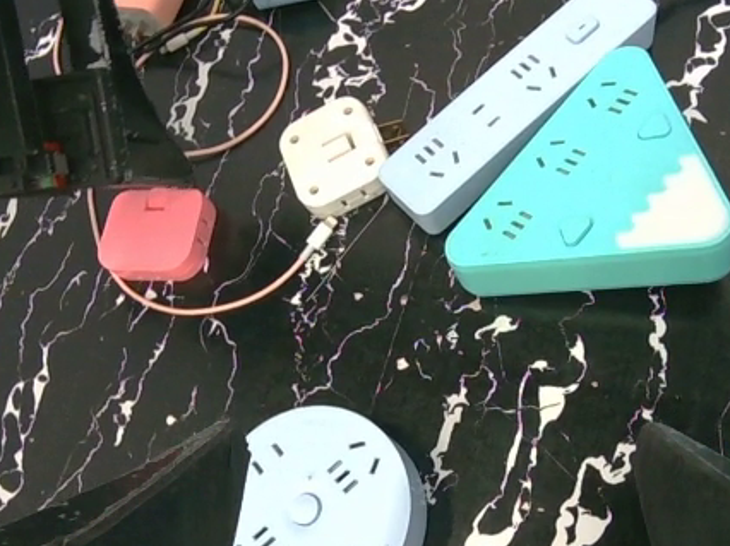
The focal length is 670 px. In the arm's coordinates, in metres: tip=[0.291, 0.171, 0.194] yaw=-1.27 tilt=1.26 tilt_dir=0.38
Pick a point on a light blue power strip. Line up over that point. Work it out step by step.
Light blue power strip: at (614, 201)
Where the gripper would land: (536, 532)
Offset right in the image ≈ 0.050 m
Offset up in the image ≈ 0.143 m
Image right, in the arm's axes = (cos(yaw), sin(yaw)) = (cos(-1.27), sin(-1.27)) = (0.296, -0.955)
Image up, in the arm's axes = (-sin(yaw), cos(yaw)) = (0.955, 0.296)
Move = offset right × image right + offset up × image up = 0.050 × (0.296, -0.955) + 0.143 × (0.955, 0.296) = (0.151, -0.005) m
Goal = tip + move = (0.291, 0.171) + (0.151, -0.005) = (0.442, 0.166) m
Distance to move = √(0.151² + (-0.005)²) = 0.151 m
Lined up before moving (within 0.02 m)? 0.151 ≥ 0.02, so no
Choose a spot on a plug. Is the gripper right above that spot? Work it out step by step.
Plug: at (331, 149)
Where the gripper would land: (536, 532)
Offset right in the image ≈ -0.103 m
Offset up in the image ≈ 0.216 m
Image right, in the arm's axes = (cos(yaw), sin(yaw)) = (cos(-1.27), sin(-1.27)) = (0.296, -0.955)
Image up, in the arm's axes = (-sin(yaw), cos(yaw)) = (0.955, 0.296)
Move = offset right × image right + offset up × image up = -0.103 × (0.296, -0.955) + 0.216 × (0.955, 0.296) = (0.176, 0.162) m
Goal = tip + move = (0.291, 0.171) + (0.176, 0.162) = (0.467, 0.333) m
Distance to move = √(0.176² + 0.162²) = 0.239 m
Lined up (within 0.02 m)? 0.239 ≥ 0.02, so no
